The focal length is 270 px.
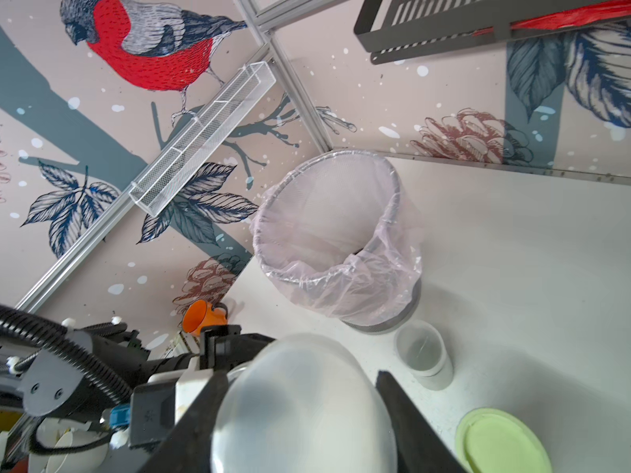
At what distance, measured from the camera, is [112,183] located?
23.57 inches

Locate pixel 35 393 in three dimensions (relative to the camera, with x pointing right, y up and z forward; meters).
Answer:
(-0.217, -0.113, 0.192)

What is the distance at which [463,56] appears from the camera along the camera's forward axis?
0.521m

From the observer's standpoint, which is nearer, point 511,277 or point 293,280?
point 293,280

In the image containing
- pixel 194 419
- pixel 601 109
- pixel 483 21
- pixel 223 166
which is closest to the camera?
pixel 194 419

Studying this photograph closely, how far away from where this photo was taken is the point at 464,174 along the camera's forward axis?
64.3 cm

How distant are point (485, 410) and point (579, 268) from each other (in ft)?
1.000

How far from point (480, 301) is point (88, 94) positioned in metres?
0.863

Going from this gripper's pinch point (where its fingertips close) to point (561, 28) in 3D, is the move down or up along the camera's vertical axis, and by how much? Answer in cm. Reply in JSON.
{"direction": "up", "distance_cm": 25.1}

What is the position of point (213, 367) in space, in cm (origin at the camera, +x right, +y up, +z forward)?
(-9.4, -11.1, 23.8)

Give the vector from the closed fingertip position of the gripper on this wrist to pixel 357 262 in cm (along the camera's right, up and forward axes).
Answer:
(5.4, 2.1, 22.1)

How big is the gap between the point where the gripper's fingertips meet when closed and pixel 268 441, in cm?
2.3

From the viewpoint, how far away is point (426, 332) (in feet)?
1.254

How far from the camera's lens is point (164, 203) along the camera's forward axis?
60.0 cm

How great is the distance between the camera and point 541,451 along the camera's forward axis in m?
0.269

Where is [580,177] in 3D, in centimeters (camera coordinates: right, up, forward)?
(50.5, 10.5, 54.0)

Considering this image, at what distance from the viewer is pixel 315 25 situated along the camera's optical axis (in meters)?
0.642

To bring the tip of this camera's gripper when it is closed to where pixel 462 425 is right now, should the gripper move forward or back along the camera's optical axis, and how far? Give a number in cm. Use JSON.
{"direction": "forward", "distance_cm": 21.0}

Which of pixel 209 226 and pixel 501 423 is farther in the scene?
pixel 209 226

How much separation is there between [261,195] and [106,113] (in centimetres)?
45.2

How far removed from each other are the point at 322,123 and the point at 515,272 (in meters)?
0.691

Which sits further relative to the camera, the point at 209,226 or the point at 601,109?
the point at 209,226

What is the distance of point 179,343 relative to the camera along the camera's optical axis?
0.782 meters

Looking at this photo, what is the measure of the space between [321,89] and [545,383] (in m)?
0.794

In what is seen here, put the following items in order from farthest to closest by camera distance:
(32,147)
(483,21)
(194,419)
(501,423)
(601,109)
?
(32,147), (601,109), (483,21), (501,423), (194,419)

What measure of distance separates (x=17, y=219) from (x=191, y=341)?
1.578 feet

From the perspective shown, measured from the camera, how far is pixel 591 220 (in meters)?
0.477
